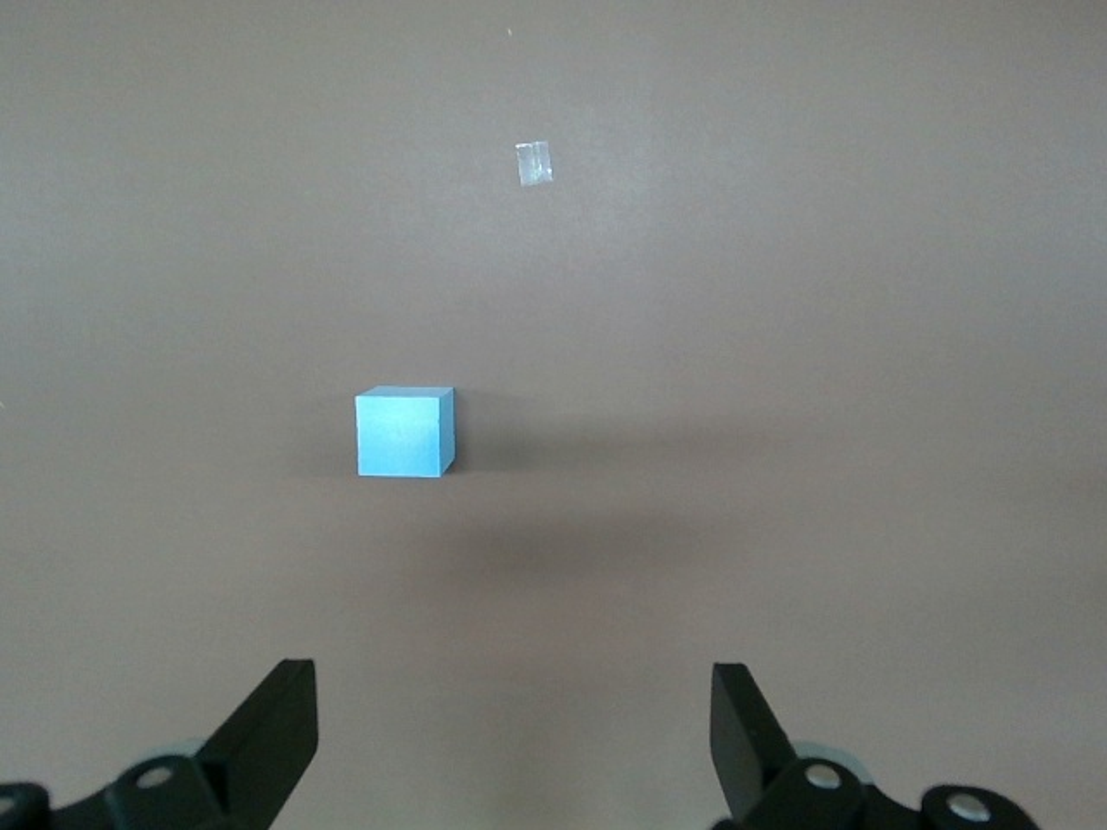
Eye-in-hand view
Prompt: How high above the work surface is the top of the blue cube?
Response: 53 millimeters.

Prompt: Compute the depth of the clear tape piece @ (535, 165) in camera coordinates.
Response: 491 millimeters.

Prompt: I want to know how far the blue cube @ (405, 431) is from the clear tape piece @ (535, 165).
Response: 216 millimeters.

